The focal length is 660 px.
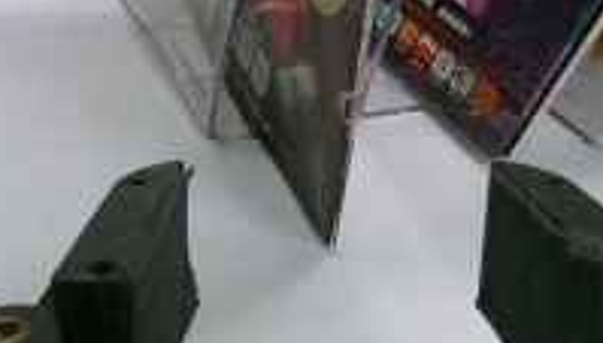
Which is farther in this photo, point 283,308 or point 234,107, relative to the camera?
point 234,107

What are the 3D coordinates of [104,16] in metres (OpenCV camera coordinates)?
(-0.109, -0.085, 0.359)

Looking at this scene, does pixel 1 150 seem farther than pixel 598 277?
Yes

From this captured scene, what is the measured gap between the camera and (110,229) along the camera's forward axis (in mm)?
83

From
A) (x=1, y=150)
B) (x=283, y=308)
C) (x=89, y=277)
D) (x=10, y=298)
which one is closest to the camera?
(x=89, y=277)

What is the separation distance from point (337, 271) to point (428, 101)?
133 mm

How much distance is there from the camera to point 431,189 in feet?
1.035

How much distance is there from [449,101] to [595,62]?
90 millimetres

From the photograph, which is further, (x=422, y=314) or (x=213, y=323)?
(x=422, y=314)

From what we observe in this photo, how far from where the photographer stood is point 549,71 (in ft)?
0.979

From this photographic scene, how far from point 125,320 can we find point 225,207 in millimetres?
201

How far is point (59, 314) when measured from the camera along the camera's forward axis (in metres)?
0.072

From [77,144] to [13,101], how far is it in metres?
0.040

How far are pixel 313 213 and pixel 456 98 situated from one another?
0.116m

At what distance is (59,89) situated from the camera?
0.303m

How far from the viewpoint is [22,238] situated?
0.236m

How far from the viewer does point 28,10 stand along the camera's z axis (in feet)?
1.128

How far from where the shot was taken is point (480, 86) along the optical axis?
32.9cm

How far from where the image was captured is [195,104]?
0.311m

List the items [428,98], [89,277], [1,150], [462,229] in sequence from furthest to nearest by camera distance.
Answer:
[428,98], [462,229], [1,150], [89,277]

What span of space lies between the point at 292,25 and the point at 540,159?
7.27 inches

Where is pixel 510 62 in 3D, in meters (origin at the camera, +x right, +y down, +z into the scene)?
(0.099, -0.052, 0.314)

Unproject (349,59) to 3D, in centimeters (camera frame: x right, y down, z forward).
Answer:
(1.5, -3.6, 20.9)
